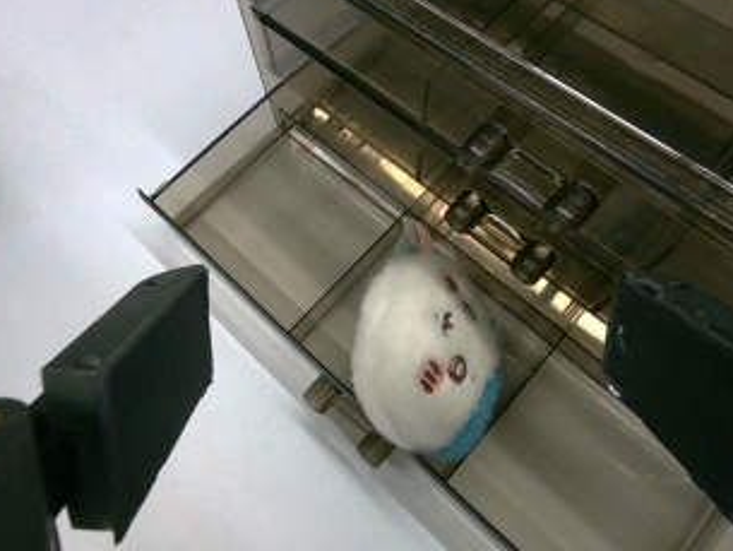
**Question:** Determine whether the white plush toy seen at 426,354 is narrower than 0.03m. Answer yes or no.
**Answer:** No.

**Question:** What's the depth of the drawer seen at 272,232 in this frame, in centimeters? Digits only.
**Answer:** 21.8

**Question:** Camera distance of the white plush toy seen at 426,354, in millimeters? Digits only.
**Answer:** 147

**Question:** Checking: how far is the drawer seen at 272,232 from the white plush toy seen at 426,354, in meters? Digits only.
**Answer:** 0.098

